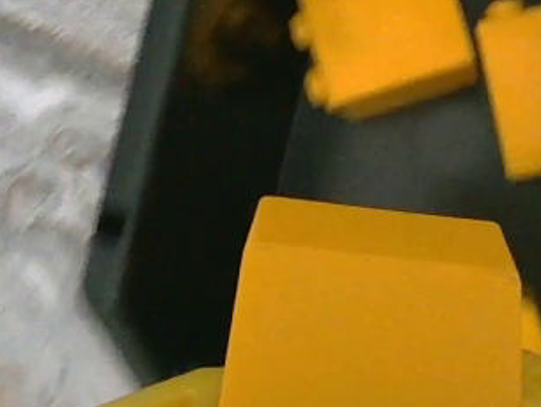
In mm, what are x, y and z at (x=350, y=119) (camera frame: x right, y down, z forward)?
(24, -25, 207)

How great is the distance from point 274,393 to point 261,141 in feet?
0.423

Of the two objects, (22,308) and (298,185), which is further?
(22,308)

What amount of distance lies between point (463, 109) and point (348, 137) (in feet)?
0.116

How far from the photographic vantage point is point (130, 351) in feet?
0.521

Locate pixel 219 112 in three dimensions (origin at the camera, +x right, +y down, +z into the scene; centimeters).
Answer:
(-1.2, -2.2, 16.6)

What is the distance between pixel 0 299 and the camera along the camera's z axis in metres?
0.251

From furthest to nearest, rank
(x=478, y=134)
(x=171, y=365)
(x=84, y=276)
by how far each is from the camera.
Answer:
(x=478, y=134)
(x=171, y=365)
(x=84, y=276)

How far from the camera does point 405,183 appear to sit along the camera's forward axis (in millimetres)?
202

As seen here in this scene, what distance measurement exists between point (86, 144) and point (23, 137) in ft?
0.081

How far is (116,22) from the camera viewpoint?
23.5cm

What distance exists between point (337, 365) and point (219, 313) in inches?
5.12

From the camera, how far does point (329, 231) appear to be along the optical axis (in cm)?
7.7

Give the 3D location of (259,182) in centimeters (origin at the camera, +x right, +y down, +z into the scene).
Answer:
(-0.3, -0.6, 20.2)

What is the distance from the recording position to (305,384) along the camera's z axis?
0.070 metres

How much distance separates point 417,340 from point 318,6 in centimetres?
12.4

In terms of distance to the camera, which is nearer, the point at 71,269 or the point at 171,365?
the point at 171,365

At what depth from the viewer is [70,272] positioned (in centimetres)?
24.2

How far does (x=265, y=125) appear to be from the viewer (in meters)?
0.194

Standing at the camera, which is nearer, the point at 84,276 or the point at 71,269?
the point at 84,276

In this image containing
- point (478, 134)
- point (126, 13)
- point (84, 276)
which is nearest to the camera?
point (84, 276)

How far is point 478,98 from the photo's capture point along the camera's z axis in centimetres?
19.4

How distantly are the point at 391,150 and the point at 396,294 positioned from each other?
0.137m
